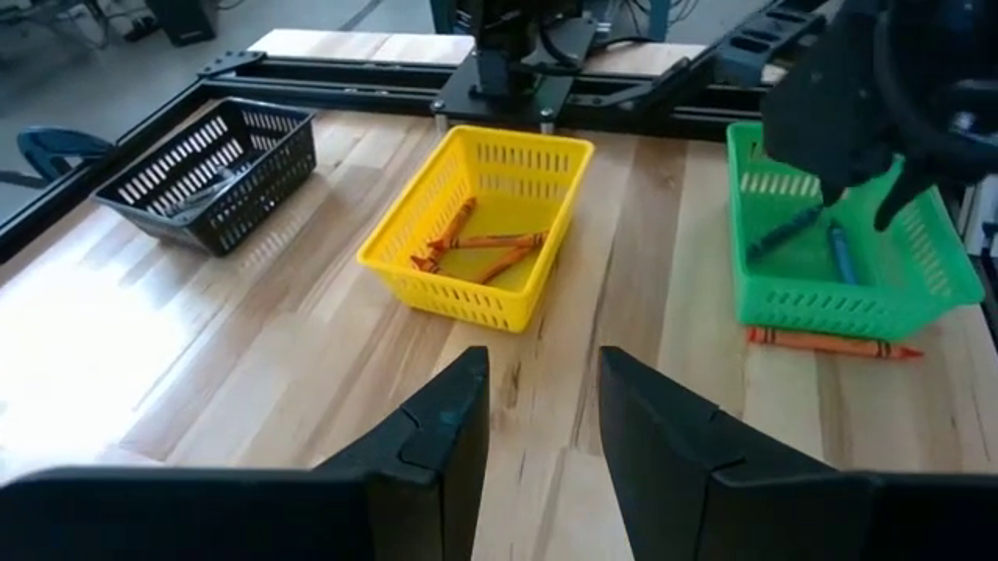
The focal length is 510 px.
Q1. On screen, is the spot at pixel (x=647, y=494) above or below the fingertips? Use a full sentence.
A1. In the frame, the spot at pixel (x=647, y=494) is below the fingertips.

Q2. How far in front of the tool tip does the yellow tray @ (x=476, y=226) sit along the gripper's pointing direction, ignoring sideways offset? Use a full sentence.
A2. The forward distance from the fingertips along the gripper's axis to the yellow tray @ (x=476, y=226) is 29.2 cm.

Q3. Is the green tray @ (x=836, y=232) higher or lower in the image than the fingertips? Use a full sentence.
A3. In the image, the green tray @ (x=836, y=232) appears higher than the fingertips.

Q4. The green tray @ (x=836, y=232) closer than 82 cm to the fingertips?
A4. Yes.

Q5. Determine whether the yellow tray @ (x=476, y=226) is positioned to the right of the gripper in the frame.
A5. No.

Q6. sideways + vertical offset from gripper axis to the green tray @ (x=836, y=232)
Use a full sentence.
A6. The alignment correction needed for the green tray @ (x=836, y=232) in the gripper's frame is 22.2 cm right and 3.0 cm down.

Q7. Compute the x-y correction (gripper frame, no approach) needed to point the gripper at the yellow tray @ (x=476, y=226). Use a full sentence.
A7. The in-plane displacement from the gripper axis to the yellow tray @ (x=476, y=226) amounts to 3.2 cm left and 3.7 cm down.

